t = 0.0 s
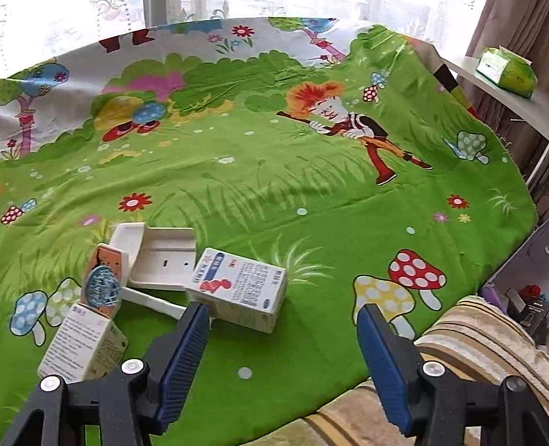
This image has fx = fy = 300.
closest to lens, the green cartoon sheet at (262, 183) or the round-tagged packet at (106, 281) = the round-tagged packet
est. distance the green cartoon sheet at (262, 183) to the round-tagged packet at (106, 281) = 207 millimeters
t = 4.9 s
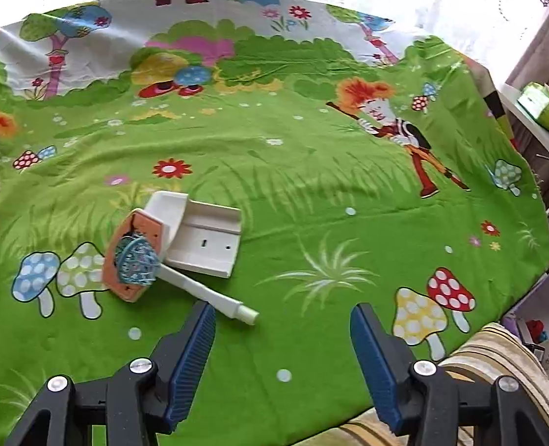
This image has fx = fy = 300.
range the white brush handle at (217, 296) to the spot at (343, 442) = 131 millimeters
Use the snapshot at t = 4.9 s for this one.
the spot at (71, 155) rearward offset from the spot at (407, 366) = 211 millimeters
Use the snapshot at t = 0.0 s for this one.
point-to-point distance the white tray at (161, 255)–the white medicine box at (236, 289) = 102 millimeters
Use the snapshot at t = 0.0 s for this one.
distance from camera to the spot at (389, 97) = 440 millimeters
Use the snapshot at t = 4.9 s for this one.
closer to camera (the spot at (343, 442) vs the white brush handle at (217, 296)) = the spot at (343, 442)
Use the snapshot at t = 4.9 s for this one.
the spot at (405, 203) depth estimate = 327 millimeters
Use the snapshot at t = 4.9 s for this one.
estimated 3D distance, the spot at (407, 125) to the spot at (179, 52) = 385 millimeters
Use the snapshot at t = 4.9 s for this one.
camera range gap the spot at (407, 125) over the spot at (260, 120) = 63 millimeters
